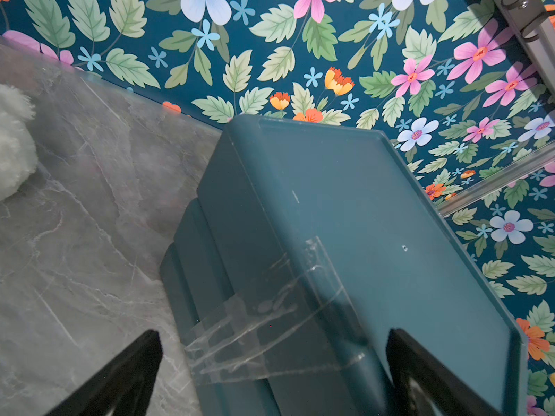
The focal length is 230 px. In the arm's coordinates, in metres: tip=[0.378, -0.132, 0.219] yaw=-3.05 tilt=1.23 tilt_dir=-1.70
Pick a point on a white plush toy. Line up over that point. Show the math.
White plush toy: pixel (5, 150)
Where the gripper would land: (168, 384)
Gap right in the image ~ -0.179 m
Gap up in the image ~ 0.126 m
Image right, in the arm's axes = (cos(yaw), sin(yaw)) = (cos(-3.05), sin(-3.05)) = (-0.996, -0.091)
Image up, in the arm's axes = (-sin(yaw), cos(yaw)) = (0.091, -0.996)
Move = gap right * image right + gap up * image up = -0.179 * (-0.996, -0.091) + 0.126 * (0.091, -0.996) = (0.190, -0.109) m
New position = tip + move = (0.378, -0.132) + (0.190, -0.109) = (0.568, -0.241) m
Distance to move = sqrt(0.190**2 + (-0.109)**2) = 0.219 m
Lined up to begin with (within 0.02 m)? 0.219 >= 0.02, so no
